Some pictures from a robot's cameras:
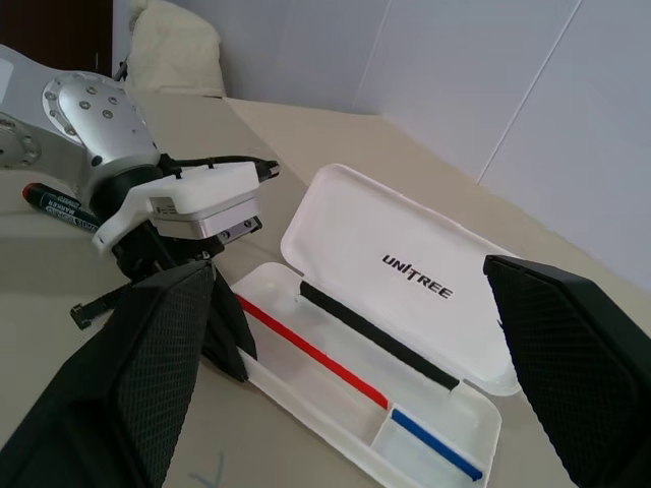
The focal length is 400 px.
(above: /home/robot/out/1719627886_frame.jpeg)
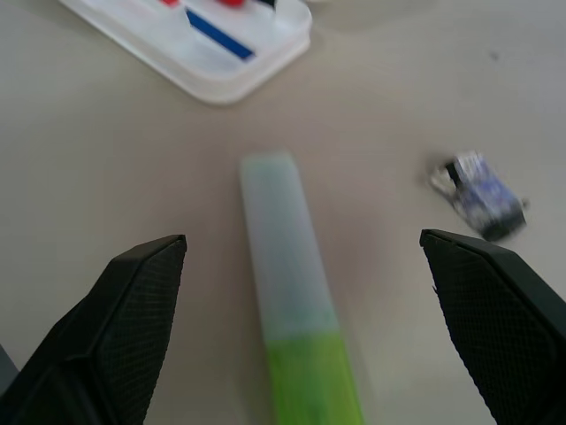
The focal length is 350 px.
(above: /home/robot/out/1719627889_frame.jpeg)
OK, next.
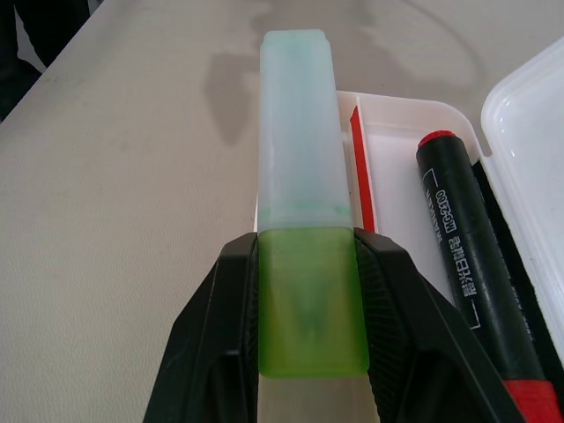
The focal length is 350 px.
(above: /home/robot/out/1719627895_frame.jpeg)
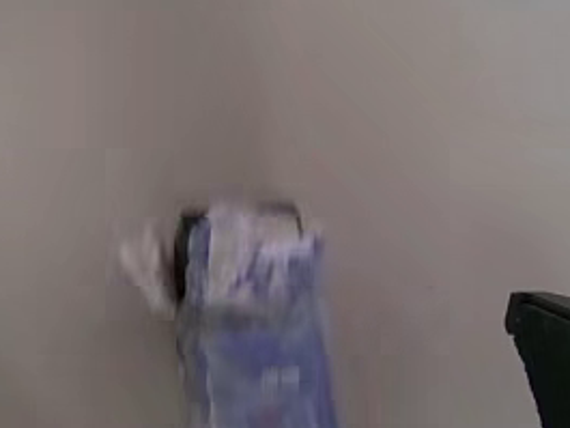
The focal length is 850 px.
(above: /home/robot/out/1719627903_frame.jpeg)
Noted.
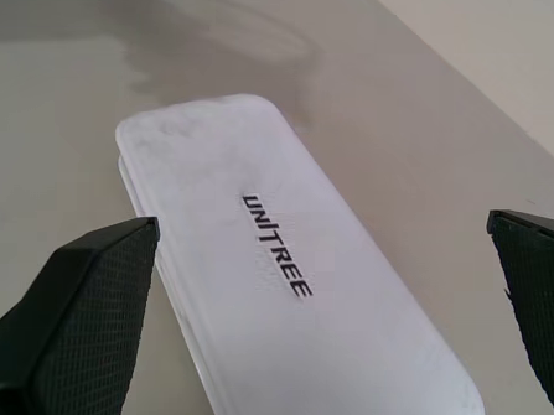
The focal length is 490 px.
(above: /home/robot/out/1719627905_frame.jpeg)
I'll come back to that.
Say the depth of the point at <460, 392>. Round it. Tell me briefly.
Approximately 18 cm.

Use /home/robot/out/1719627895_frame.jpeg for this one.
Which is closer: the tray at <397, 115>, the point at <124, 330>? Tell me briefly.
The point at <124, 330> is the nearer one.

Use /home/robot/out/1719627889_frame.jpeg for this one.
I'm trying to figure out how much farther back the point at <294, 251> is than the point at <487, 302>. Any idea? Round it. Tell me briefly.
Looks like 9 cm.

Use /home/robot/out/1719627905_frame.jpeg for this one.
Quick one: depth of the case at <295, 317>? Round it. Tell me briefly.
Depth: 19 cm.

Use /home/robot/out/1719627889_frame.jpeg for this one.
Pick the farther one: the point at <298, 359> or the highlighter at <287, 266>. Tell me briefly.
The highlighter at <287, 266> lies farther out.

